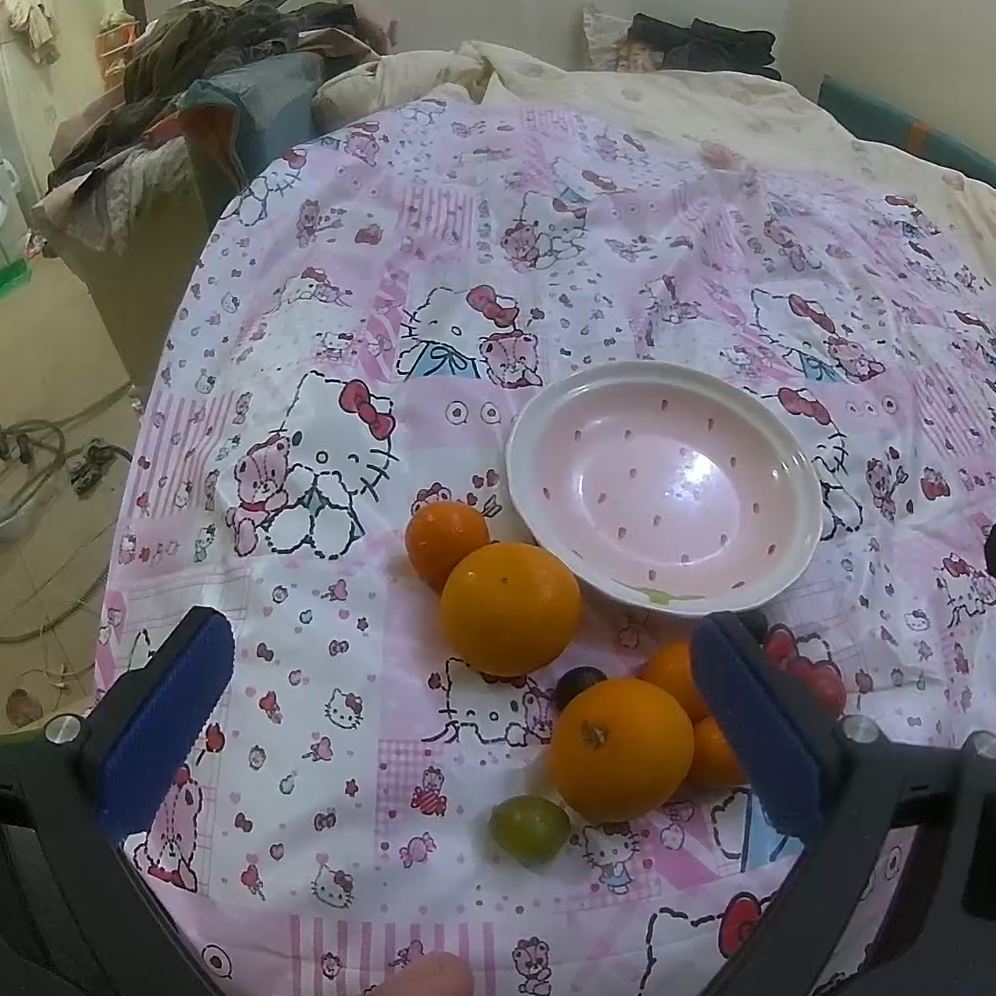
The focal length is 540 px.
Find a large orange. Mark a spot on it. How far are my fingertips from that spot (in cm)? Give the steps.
Where the fingertips would meet: at (459, 600), depth: about 13.1 cm
Large orange: at (508, 614), depth: about 22.5 cm
Forward = object depth - fingertip depth = 22.5 - 13.1 = 9.4 cm
Right of the fingertips: about 2.1 cm
Down from the fingertips: about 3.2 cm
Distance = sqrt(forward^2 + right^2 + down^2) = sqrt(9.4^2 + 2.1^2 + 3.2^2) = 10.1 cm
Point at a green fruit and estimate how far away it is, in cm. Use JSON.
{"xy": [532, 827], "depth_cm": 17.6}
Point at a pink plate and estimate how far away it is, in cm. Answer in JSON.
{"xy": [653, 476], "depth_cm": 33.3}
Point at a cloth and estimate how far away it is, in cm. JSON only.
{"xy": [522, 243], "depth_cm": 52.5}
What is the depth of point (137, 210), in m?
0.622
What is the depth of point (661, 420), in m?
0.362
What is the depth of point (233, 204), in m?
0.436
